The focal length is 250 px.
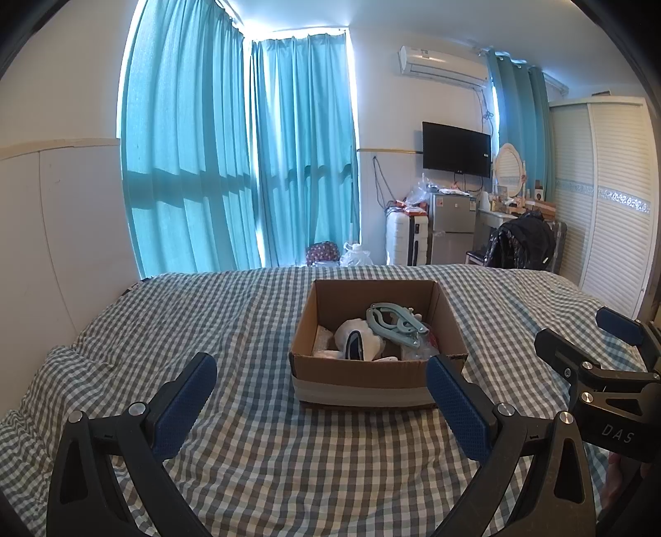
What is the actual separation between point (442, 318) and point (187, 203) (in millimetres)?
1222

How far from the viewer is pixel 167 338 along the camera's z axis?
0.460m

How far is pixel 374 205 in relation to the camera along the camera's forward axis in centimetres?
216.9

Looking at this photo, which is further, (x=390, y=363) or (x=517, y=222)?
(x=517, y=222)

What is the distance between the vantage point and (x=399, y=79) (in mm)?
1665

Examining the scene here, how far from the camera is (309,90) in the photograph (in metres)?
1.845

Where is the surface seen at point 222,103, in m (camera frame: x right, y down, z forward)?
(-0.653, -1.196, 1.278)

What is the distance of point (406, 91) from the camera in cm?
170.9

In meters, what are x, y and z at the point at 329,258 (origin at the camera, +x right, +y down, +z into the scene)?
(0.078, -0.228, 2.285)

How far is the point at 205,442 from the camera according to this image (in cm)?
25.5

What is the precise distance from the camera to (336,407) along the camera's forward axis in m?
0.329

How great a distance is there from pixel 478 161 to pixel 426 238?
3.367ft

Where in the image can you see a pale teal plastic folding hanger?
(393, 323)

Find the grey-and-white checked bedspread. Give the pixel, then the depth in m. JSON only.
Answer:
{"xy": [248, 314], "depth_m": 0.519}

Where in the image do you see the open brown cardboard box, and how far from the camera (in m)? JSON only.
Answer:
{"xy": [378, 374], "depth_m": 0.280}

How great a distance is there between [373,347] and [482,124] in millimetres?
2588

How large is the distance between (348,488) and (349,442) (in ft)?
0.227

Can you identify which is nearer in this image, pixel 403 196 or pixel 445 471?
pixel 445 471

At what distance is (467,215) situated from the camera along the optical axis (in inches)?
69.58
